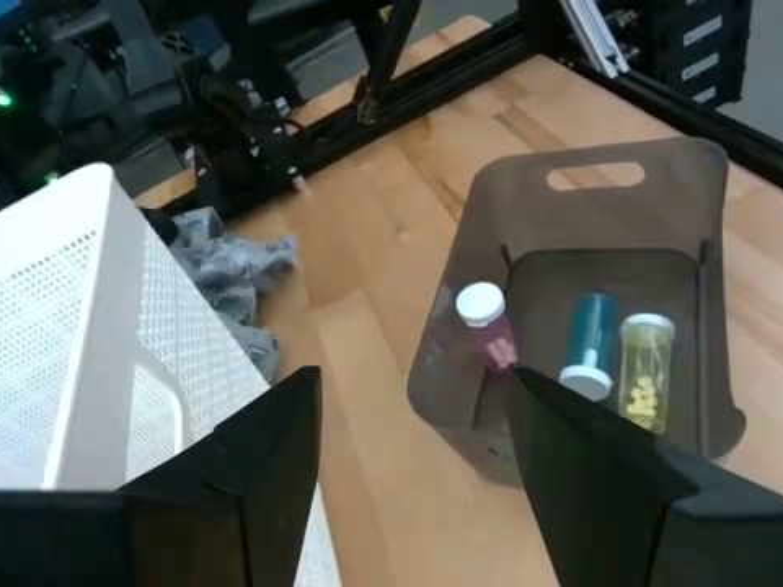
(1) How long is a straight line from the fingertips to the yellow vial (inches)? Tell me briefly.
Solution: 8.9 inches from the fingertips.
